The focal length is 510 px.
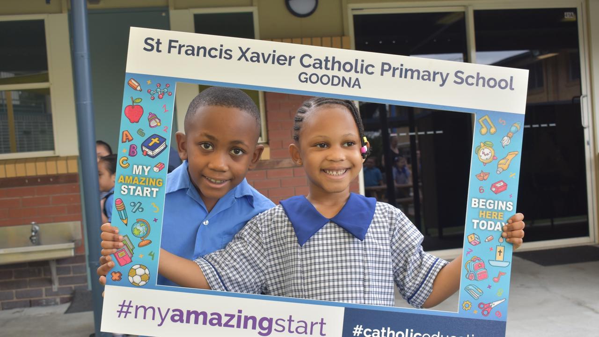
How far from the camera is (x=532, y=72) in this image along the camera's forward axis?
5672 mm

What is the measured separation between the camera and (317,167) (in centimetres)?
141

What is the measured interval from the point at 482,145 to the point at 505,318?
0.49 m

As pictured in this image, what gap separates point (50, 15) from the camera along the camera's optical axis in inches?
179

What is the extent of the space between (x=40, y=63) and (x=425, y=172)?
3.95 meters

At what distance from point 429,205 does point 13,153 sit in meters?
4.14

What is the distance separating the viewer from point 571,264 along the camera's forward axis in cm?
496

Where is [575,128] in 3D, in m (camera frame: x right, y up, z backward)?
(3.08, 0.44, -5.64)

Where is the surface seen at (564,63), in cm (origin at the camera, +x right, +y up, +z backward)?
(293, 116, -560)

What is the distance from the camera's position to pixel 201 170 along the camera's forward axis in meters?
1.43

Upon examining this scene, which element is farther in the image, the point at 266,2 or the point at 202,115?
the point at 266,2

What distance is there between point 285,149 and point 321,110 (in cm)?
291

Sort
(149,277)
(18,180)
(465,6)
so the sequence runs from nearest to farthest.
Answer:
(149,277)
(18,180)
(465,6)

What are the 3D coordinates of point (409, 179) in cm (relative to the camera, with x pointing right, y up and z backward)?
(119, -11, -547)

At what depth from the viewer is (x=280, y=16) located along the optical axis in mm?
4777

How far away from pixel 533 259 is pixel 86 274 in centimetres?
441

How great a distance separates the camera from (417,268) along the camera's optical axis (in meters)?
1.47

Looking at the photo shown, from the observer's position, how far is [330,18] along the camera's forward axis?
15.9 ft

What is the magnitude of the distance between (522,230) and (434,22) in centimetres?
429

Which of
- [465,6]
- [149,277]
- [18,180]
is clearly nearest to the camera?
[149,277]

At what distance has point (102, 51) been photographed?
185 inches

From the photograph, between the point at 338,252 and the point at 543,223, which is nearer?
the point at 338,252

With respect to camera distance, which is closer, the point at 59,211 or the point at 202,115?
the point at 202,115
